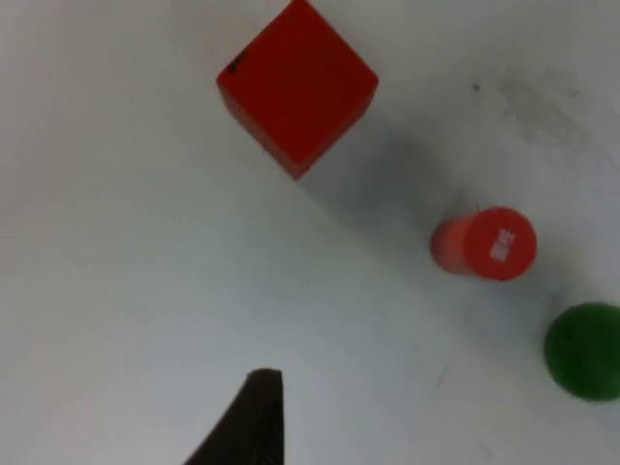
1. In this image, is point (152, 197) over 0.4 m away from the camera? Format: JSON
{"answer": false}
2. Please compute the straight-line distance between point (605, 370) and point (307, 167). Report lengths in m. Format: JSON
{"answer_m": 0.156}
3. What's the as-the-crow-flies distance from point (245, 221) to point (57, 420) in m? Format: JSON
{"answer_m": 0.127}
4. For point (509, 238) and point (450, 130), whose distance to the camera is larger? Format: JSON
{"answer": "point (450, 130)"}
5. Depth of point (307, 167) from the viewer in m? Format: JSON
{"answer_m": 0.271}
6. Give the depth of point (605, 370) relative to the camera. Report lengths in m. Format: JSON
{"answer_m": 0.253}
